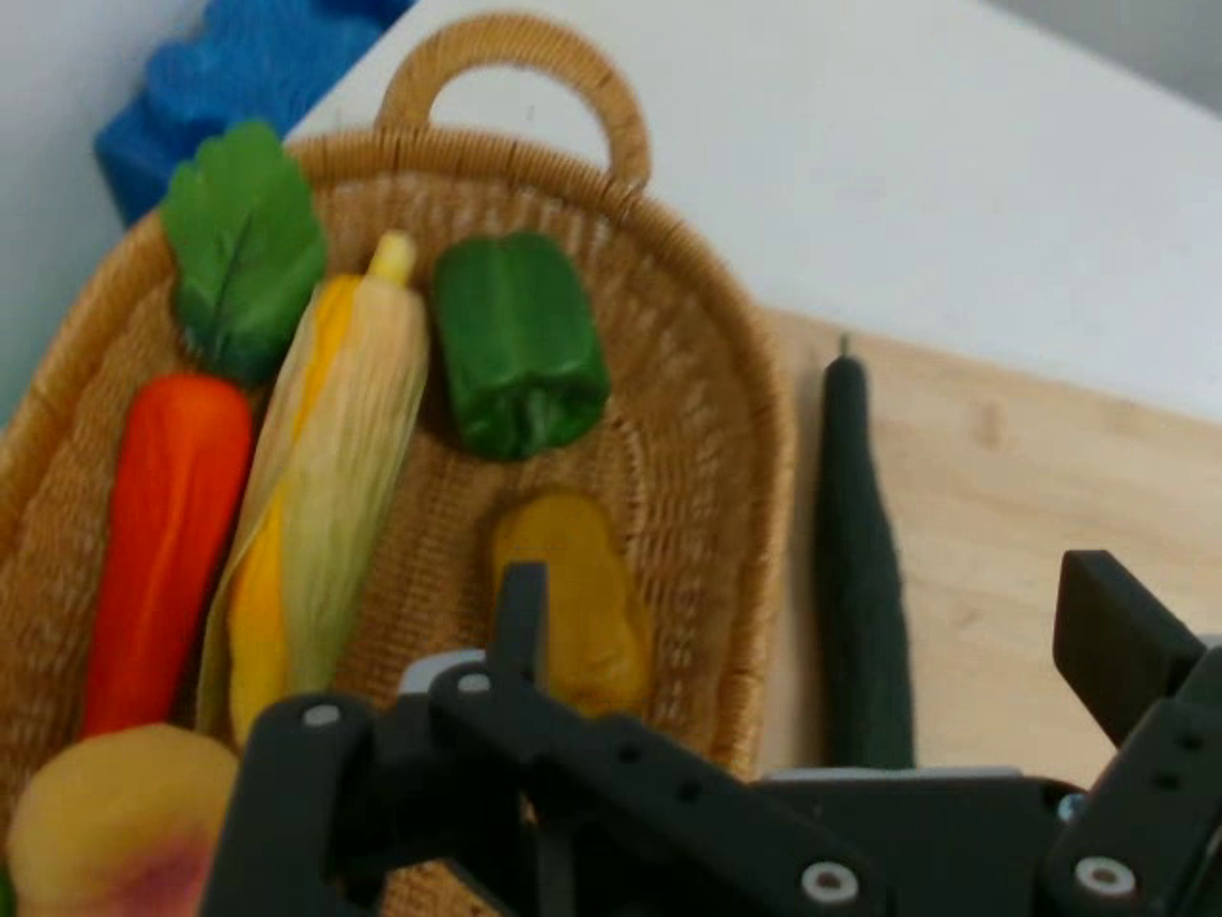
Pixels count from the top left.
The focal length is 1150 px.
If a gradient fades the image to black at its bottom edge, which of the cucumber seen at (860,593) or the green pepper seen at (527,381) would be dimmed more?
The cucumber.
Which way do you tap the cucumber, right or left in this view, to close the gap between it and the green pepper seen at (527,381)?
Left.
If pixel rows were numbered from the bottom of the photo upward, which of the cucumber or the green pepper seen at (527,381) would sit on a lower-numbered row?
The cucumber.
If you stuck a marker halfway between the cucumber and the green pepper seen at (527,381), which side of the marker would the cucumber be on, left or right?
Right.
